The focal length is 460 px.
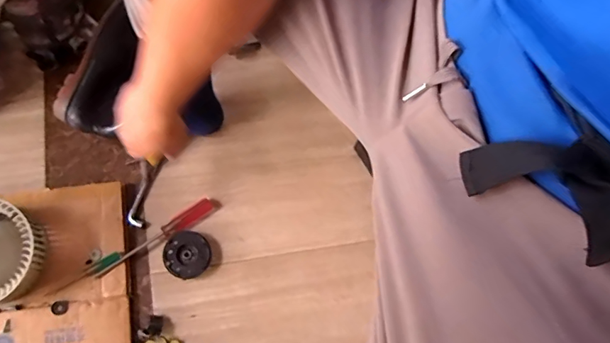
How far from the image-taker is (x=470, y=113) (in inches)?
13.26

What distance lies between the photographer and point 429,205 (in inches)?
12.84

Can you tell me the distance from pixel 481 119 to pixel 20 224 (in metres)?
0.570

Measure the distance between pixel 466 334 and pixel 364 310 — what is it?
0.429 meters

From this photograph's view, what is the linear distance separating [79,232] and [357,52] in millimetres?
498

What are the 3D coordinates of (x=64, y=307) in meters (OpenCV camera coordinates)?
(-0.341, 0.193, 0.618)

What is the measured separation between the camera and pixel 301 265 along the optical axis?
0.701m

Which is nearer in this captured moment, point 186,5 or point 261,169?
point 186,5

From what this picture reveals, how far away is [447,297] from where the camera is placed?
28.6cm

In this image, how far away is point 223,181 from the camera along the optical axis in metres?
0.731

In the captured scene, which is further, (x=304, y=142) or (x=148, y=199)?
(x=304, y=142)

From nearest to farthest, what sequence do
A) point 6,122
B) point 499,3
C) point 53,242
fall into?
point 499,3 → point 53,242 → point 6,122

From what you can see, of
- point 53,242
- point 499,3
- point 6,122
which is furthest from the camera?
point 6,122

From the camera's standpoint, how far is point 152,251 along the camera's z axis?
0.675 metres

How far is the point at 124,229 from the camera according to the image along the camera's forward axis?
0.667 metres

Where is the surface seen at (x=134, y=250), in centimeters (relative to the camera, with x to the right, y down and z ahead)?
(-25.3, 11.8, 66.0)

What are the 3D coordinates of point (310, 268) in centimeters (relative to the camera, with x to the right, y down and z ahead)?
(0.6, 14.7, 70.1)

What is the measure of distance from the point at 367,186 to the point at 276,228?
162mm

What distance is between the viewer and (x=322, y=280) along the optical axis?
0.697 meters

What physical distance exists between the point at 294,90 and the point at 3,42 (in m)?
0.515

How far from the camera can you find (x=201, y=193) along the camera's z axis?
0.720 metres

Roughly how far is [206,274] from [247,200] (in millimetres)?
131

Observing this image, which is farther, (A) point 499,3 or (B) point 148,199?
(B) point 148,199
